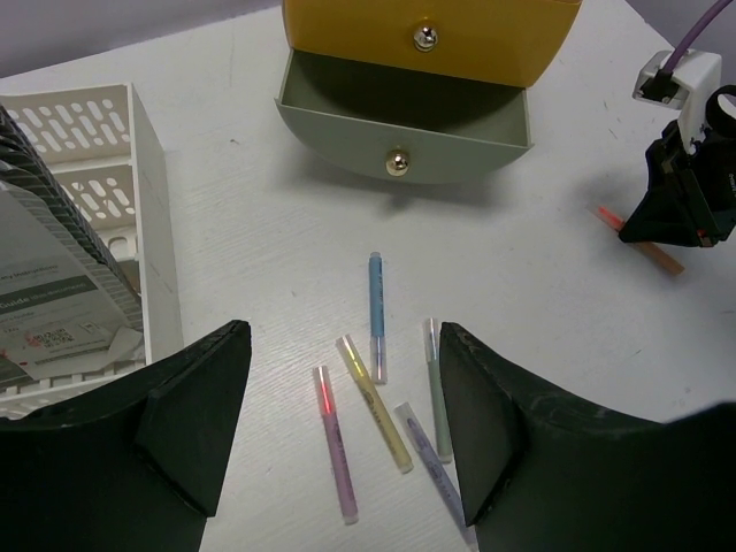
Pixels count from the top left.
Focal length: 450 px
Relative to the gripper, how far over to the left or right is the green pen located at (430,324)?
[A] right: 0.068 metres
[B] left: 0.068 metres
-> A
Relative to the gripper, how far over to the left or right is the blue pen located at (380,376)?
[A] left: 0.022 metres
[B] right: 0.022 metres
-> B
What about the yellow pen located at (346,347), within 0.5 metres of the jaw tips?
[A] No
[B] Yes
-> B
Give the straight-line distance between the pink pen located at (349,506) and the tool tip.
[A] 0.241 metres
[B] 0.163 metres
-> A
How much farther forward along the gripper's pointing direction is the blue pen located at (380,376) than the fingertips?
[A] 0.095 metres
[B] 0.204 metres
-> A
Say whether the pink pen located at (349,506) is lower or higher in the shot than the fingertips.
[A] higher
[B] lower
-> B
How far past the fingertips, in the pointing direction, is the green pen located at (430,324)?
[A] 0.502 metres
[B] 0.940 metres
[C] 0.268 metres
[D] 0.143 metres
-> D
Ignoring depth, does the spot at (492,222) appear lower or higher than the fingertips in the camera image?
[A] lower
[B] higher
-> B
